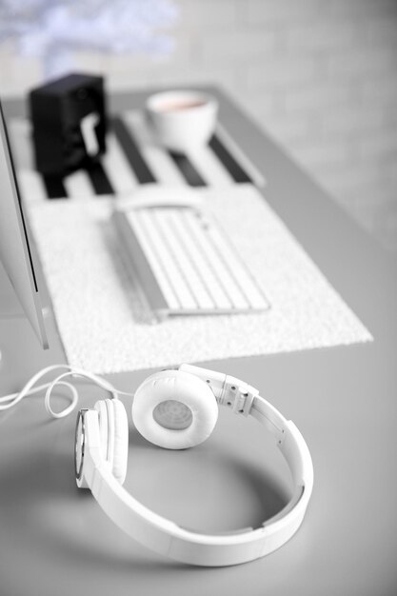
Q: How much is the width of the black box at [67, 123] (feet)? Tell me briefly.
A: About 0.4 ft.
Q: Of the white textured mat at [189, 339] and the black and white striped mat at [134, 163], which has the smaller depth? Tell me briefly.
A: Closer: the white textured mat
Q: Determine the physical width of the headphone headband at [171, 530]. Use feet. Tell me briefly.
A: I'd say 0.6 ft.
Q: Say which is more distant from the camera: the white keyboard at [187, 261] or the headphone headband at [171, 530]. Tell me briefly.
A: The white keyboard is the farther one.
